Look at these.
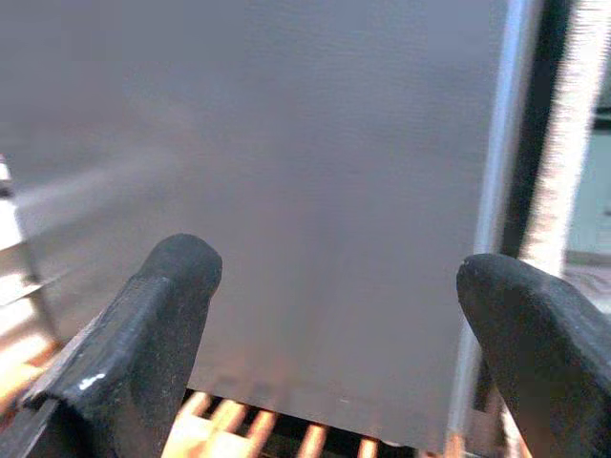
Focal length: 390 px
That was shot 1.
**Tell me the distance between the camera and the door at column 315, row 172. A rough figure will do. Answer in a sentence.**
It's 0.24 m away.

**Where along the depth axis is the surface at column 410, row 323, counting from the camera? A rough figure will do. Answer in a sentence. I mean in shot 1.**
The camera is 0.26 m from the surface at column 410, row 323.

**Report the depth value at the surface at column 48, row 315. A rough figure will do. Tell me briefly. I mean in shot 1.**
0.40 m or so.

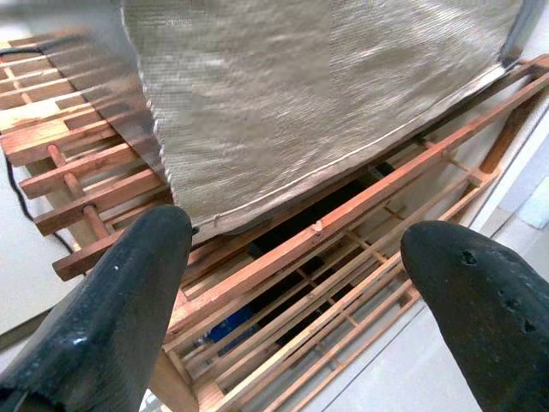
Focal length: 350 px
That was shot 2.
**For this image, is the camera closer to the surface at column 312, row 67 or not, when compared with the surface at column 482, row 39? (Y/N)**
Y

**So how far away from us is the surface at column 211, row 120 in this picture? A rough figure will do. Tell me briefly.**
Somewhere near 0.14 m.

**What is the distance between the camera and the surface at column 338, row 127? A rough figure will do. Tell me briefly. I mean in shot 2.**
Roughly 0.19 m.

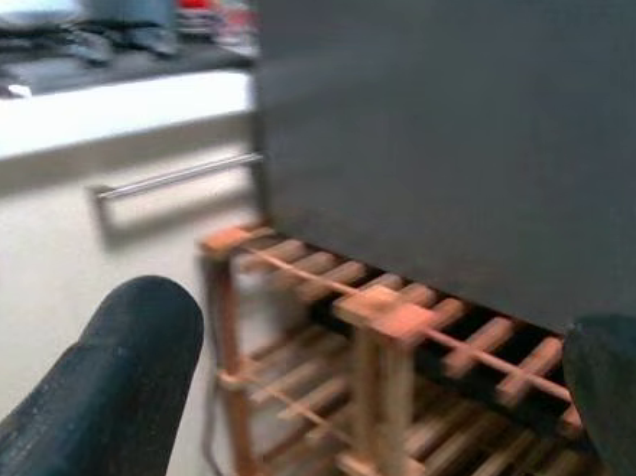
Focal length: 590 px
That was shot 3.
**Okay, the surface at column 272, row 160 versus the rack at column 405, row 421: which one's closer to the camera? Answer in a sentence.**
The nearer one is the rack at column 405, row 421.

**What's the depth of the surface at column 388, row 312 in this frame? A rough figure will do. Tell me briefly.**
Estimated at 0.49 m.

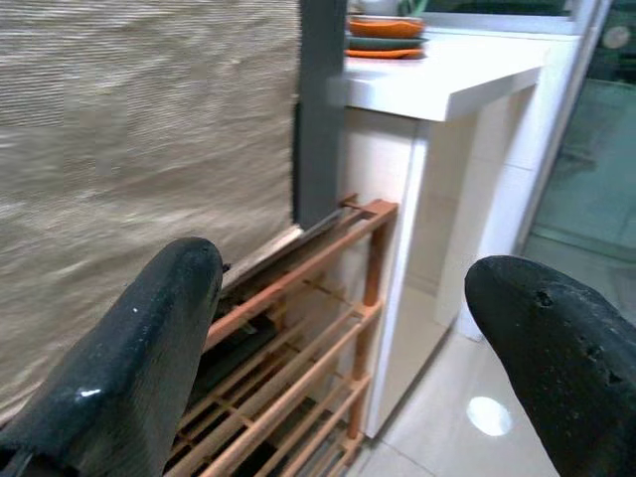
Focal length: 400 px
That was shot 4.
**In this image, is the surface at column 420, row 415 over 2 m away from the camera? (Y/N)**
N

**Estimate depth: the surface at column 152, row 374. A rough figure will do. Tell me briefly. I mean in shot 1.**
Approximately 0.06 m.

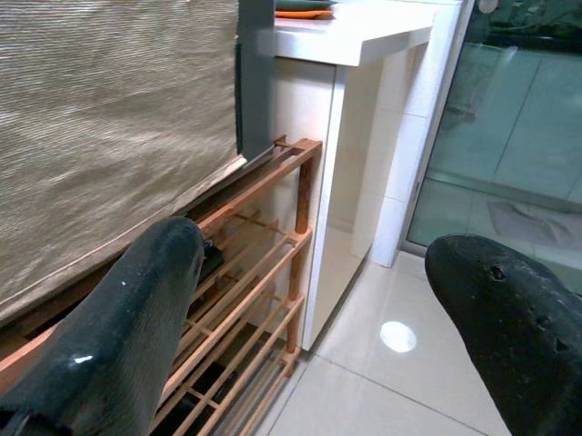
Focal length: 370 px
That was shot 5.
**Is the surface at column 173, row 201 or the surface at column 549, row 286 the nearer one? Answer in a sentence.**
The surface at column 549, row 286 is nearer the lens.

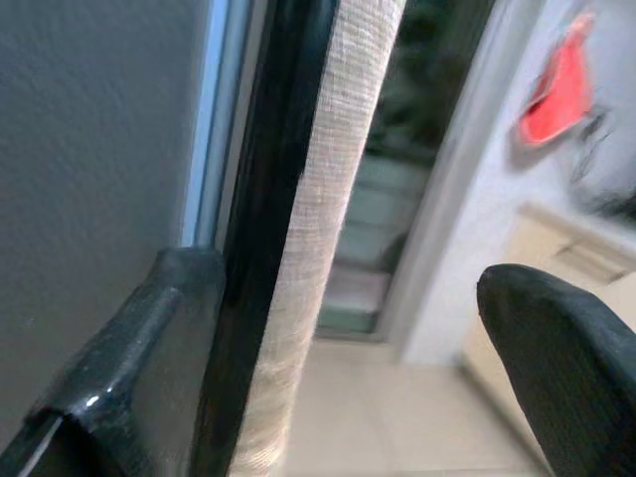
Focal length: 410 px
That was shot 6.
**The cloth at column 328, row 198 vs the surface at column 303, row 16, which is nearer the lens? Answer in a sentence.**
The surface at column 303, row 16 is closer.

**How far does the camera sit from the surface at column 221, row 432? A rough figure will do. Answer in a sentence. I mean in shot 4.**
The surface at column 221, row 432 sits about 0.44 m away.

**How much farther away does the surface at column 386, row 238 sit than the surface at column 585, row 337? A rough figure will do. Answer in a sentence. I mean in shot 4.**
The gap is 0.50 m.

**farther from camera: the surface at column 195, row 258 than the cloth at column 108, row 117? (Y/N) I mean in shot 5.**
N

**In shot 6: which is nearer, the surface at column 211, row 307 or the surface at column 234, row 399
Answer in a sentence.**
The closer one is the surface at column 211, row 307.

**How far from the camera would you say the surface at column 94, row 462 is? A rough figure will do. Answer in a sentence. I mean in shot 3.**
I'd say 0.06 m.

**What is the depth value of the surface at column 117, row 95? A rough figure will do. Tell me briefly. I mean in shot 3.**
Approximately 0.53 m.

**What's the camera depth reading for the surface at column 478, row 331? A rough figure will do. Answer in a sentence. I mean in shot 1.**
The depth is 0.09 m.

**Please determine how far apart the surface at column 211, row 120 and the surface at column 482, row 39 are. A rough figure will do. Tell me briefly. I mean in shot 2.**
Around 0.22 m.

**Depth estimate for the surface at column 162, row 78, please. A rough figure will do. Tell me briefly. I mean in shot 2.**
Maybe 0.13 m.

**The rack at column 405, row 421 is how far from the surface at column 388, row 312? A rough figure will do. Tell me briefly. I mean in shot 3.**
About 0.11 m.

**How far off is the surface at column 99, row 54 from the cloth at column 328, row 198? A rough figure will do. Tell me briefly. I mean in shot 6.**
Roughly 0.06 m.

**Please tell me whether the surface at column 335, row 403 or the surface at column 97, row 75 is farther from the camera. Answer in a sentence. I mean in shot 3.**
The surface at column 335, row 403 lies farther out.

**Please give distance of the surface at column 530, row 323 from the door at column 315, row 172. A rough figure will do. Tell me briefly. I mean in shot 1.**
Just about 0.18 m.

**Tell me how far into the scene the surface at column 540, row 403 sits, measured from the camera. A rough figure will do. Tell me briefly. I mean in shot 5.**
About 0.06 m from the camera.

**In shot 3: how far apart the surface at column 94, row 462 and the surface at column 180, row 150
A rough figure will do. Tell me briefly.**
Just about 0.54 m.

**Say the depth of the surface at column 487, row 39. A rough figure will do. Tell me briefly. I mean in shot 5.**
Around 1.07 m.

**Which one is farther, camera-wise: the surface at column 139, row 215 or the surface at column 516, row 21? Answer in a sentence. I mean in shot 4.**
The surface at column 516, row 21 is more distant.

